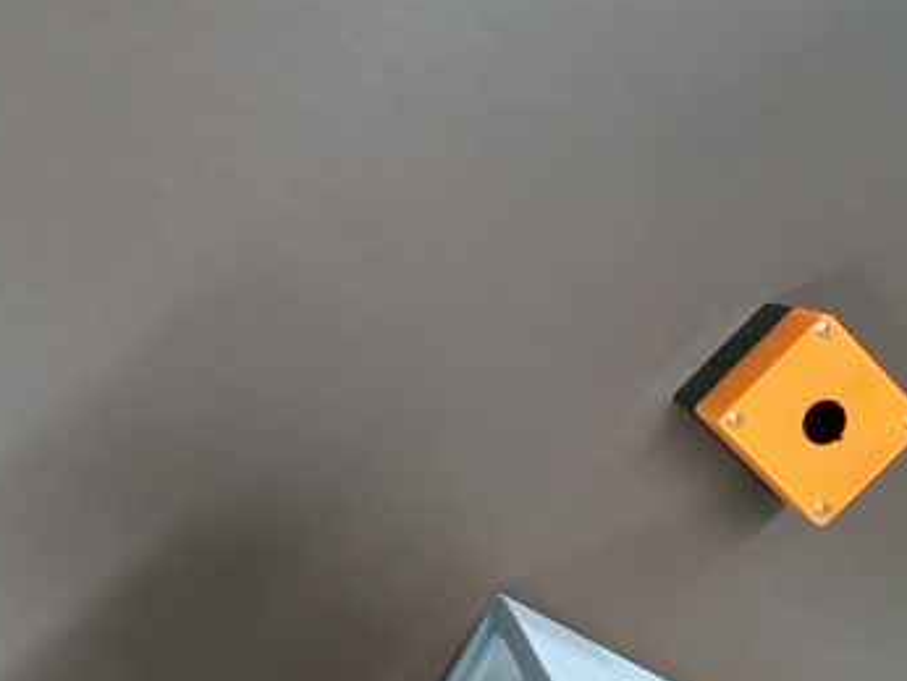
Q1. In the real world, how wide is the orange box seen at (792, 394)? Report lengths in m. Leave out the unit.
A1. 0.094

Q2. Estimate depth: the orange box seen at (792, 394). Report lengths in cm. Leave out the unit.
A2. 46.9

